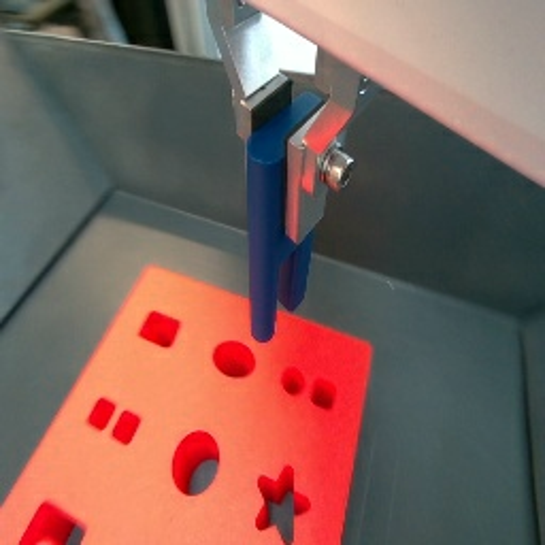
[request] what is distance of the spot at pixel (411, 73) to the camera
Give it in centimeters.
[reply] Around 7 cm
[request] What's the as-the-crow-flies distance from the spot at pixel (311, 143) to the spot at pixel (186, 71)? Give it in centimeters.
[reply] Around 31 cm
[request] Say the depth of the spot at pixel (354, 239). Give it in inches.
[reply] Around 15 in
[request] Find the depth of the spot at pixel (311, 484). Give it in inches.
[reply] Around 9 in
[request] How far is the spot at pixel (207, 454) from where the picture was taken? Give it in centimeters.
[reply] Around 28 cm
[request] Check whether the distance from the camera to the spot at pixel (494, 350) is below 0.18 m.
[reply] No
